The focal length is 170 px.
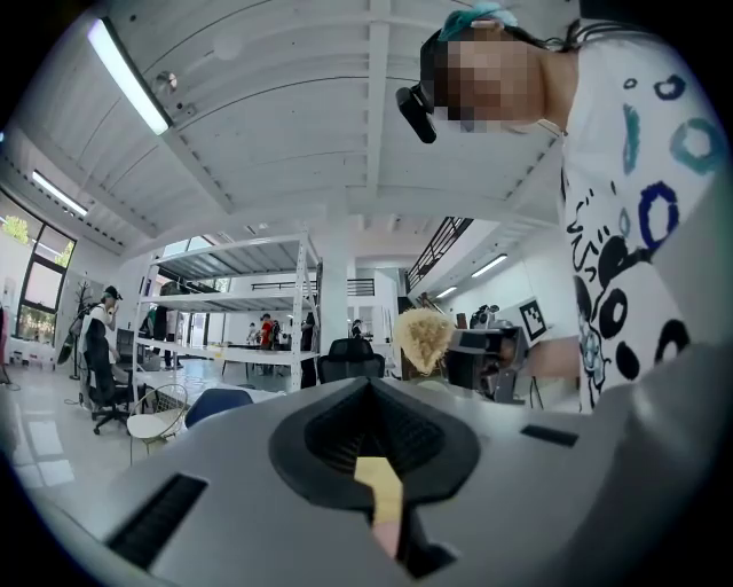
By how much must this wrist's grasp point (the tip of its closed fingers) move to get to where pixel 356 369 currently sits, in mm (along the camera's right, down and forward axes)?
(-74, 528, 1154)

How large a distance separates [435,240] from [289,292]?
490.7 cm

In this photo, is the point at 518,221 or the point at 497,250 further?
the point at 497,250

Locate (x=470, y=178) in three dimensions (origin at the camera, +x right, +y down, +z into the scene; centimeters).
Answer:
(132.4, -146.4, 175.7)

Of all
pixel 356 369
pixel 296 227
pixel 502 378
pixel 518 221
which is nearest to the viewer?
pixel 502 378

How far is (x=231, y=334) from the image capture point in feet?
19.045

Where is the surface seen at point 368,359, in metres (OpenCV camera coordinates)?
(0.022, 0.510, 1.298)

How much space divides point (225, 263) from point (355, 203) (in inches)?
62.56

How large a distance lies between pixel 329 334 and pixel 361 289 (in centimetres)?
634.5

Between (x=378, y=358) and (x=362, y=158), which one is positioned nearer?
(x=378, y=358)

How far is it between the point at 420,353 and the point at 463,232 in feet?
12.635

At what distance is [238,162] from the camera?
1381 mm

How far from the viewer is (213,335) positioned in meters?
5.350

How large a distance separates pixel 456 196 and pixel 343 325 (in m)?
2.207

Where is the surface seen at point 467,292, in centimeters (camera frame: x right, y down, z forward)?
(321.2, -3.1, 497.6)

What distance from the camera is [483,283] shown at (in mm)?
4256

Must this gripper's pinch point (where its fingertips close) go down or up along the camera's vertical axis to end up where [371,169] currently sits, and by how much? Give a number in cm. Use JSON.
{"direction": "up", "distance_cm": 130.8}

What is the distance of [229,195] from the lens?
1785 mm

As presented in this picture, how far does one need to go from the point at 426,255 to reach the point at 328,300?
4.998 m

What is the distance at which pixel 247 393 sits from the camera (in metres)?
0.833

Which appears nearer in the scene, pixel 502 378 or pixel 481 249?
pixel 502 378

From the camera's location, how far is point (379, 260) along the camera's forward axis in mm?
7601

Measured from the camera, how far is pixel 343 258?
1.697 metres

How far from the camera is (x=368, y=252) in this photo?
7615 millimetres

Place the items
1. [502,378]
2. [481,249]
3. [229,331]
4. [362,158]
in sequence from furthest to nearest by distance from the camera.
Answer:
1. [229,331]
2. [481,249]
3. [362,158]
4. [502,378]

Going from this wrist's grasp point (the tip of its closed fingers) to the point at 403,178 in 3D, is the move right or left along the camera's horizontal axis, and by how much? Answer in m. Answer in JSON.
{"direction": "right", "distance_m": 0.453}

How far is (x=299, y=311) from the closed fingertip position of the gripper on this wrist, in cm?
102.9
